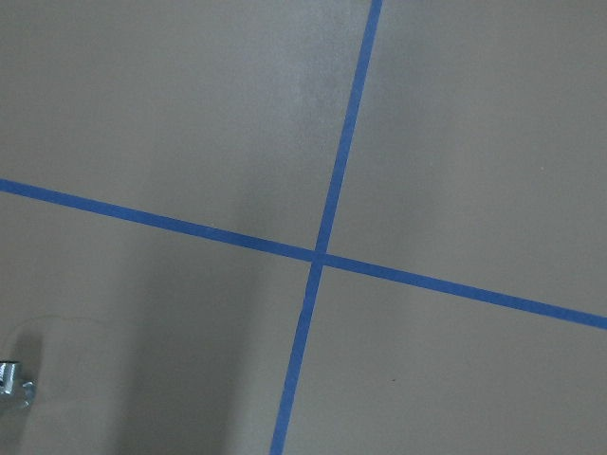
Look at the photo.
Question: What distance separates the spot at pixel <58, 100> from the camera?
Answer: About 38.9 cm.

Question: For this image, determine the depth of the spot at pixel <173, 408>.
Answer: About 35.5 cm.

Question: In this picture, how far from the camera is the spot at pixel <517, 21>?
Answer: About 41.5 cm.

